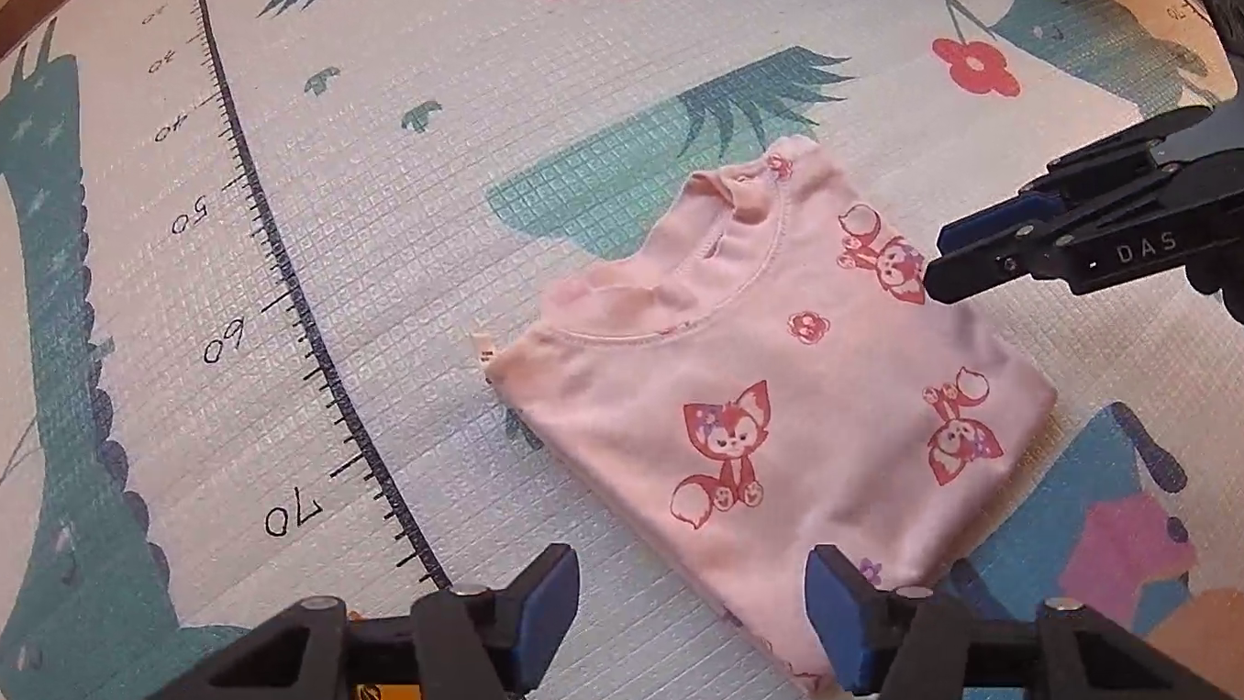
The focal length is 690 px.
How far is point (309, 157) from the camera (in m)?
0.33
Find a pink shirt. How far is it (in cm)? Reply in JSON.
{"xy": [760, 384], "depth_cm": 27.4}
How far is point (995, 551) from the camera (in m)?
0.27
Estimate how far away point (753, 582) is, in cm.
25.4
